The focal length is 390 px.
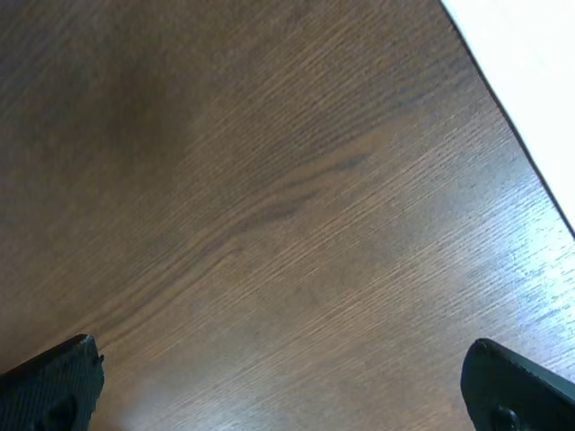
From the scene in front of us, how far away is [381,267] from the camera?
0.254 meters

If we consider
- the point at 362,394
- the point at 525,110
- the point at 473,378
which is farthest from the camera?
the point at 362,394

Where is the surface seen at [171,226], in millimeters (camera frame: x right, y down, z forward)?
(-79, 8, 265)

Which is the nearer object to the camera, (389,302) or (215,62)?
(215,62)

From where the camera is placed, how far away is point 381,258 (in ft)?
0.829

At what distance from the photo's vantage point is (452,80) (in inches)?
8.80

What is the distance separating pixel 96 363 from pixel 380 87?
0.203 meters

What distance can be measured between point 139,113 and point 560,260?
280 millimetres

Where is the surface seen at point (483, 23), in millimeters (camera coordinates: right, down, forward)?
(109, -107, 215)

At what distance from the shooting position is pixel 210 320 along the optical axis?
0.278m

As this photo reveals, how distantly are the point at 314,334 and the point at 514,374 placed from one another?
0.203 metres

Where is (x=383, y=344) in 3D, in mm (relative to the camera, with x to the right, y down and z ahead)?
(66, 88, 267)

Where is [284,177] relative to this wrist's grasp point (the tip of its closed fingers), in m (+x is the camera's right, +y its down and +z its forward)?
(0.000, -0.059, 0.153)

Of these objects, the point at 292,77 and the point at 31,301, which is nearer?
the point at 292,77

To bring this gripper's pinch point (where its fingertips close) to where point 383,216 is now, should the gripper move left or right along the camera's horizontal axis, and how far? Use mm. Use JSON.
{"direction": "right", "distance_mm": 62}

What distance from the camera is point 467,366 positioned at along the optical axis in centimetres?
9.5

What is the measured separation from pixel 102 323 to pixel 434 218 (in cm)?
24.9

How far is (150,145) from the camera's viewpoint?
0.254m

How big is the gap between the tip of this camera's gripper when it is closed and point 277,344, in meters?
0.190

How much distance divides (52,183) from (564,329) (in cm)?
35.7

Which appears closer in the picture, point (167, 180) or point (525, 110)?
point (525, 110)

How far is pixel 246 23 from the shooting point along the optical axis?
23.0 cm

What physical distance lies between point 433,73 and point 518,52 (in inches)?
1.82

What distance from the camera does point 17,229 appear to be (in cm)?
28.0

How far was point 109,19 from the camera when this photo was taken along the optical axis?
0.783 ft

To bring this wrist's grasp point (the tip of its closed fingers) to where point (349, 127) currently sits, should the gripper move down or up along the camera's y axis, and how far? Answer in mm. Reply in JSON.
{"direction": "up", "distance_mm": 88}

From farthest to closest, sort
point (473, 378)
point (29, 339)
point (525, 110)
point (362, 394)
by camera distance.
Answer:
point (29, 339) → point (362, 394) → point (525, 110) → point (473, 378)
